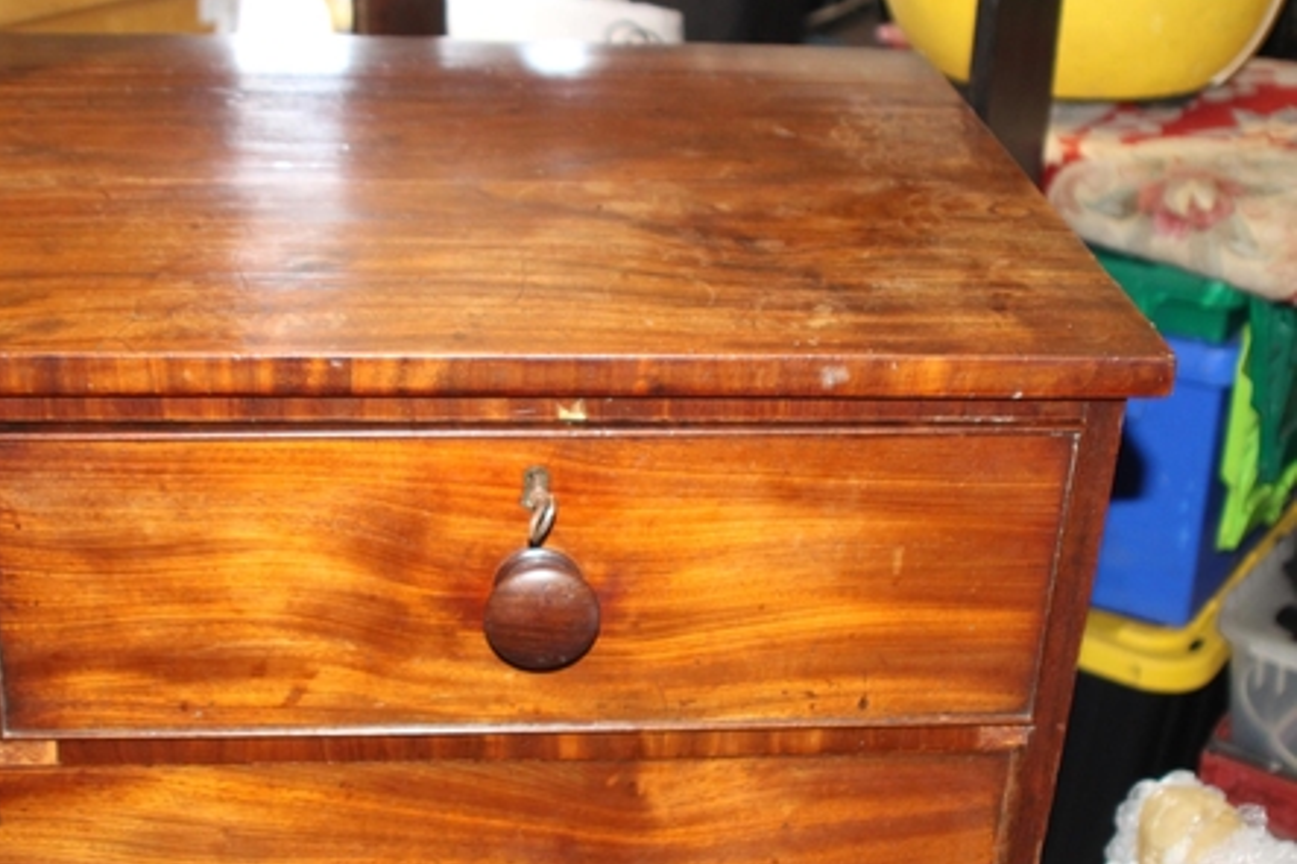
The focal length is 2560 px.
Calculate the distance from the blue plastic crate seen at (x=1172, y=493) to the dark wooden post seen at (x=1017, y=51).
A. 0.8 m
B. 0.5 m
C. 0.3 m
B

Taking depth into account, what's the distance between the spot at (x=21, y=613) and the spot at (x=469, y=525)?
A. 0.6 m
B. 0.3 m
B

depth of the blue plastic crate seen at (x=1172, y=493)
A. 4.7 m
B. 2.3 m
C. 9.4 m
D. 1.2 m
B

How far does the dark wooden post seen at (x=1017, y=51) lie from the point of view of this shot?
A. 4.2 m
B. 2.9 m
C. 2.1 m
C

distance camera the spot at (x=206, y=511)
A. 2.8 m
B. 1.6 m
C. 0.9 m
B

The spot at (x=469, y=525) is how far from the camera?
A. 8.0 m
B. 1.6 m
C. 4.6 m
D. 2.7 m
B

What distance is the spot at (x=21, y=613) from the camera at?
A. 1.6 m
B. 3.1 m
A

In the actual world, the spot at (x=666, y=780) is how far from the spot at (x=206, y=511)?
A. 0.2 m
B. 0.3 m
C. 0.1 m
B

